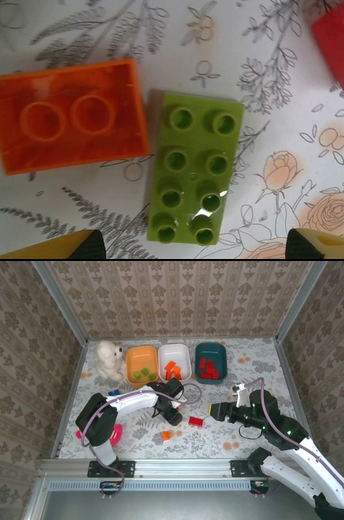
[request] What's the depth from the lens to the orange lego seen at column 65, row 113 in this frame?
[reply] Approximately 9.3 centimetres.
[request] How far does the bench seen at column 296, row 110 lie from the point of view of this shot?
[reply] Looks like 11.7 centimetres.
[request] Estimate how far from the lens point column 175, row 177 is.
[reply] Roughly 11.2 centimetres from the viewpoint.
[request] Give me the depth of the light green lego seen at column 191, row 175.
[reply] Around 11.1 centimetres.
